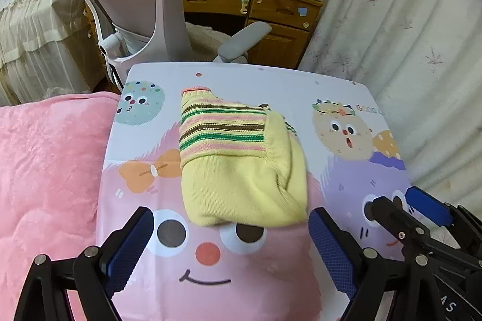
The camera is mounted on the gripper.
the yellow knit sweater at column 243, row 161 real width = 18.0 cm.
